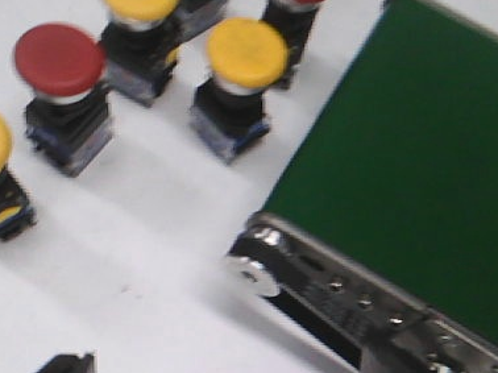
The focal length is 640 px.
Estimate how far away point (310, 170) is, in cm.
28.2
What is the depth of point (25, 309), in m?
0.310
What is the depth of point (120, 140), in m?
0.353
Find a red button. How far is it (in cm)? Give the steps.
Location: (58, 58)
Endpoints: (15, 60), (104, 60)
Span in the image = 104 - 15 = 89 px
Physical span ≈ 3.8 cm
Depth = focal length * physical span / span in the image = 640 * 3.8 / 89 = 27.3 cm
